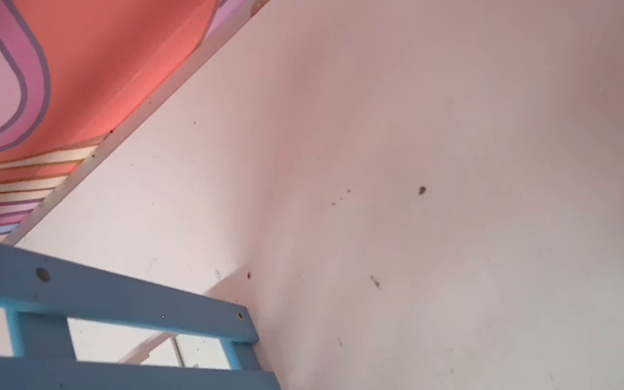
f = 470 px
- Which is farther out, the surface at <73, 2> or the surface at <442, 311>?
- the surface at <73, 2>
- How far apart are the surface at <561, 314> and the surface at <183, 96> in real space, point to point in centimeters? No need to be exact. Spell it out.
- twenty-five centimetres
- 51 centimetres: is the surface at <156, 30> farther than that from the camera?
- nope
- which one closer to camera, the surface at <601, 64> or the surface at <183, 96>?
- the surface at <601, 64>
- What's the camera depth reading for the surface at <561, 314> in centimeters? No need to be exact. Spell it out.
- twenty-one centimetres
